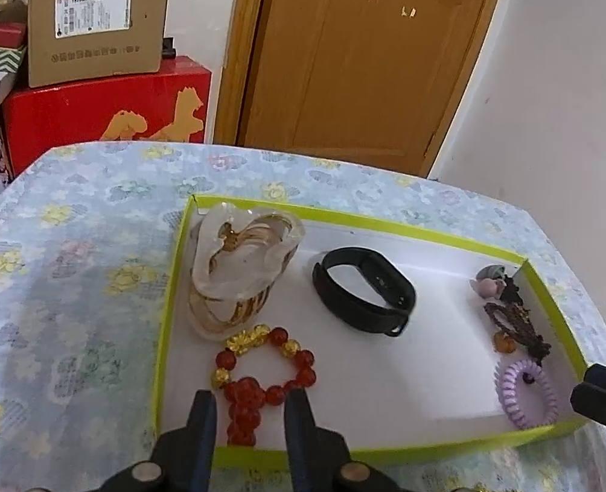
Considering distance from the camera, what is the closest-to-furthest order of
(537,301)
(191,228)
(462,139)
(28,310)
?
(28,310), (191,228), (537,301), (462,139)

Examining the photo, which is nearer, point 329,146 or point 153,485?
point 153,485

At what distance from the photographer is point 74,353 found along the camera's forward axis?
0.150 m

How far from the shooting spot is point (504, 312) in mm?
253

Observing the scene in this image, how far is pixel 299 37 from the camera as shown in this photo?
0.817m

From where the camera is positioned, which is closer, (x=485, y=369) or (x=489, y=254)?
(x=485, y=369)

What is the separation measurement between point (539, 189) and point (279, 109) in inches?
36.23

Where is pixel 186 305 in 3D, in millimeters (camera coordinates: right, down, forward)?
(-58, 29, 179)

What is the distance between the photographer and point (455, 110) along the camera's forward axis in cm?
128.6

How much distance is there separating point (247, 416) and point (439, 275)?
19.9cm

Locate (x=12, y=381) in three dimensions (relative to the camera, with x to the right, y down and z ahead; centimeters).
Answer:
(-13.6, 6.0, 12.6)

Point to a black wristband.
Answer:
(362, 299)

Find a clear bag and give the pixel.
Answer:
[241, 272]

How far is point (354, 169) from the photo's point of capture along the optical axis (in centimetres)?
37.9

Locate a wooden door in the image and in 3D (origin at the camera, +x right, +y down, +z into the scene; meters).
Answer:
(375, 29), at (0.219, -0.610, 0.899)

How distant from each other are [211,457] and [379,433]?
0.108 m

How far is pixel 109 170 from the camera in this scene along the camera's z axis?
27.7cm

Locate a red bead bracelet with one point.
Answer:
(263, 373)

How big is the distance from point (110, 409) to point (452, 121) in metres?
1.497

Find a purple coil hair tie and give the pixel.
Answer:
(529,393)

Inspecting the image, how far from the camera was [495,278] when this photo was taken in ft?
0.908

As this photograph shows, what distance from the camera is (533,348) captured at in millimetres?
233
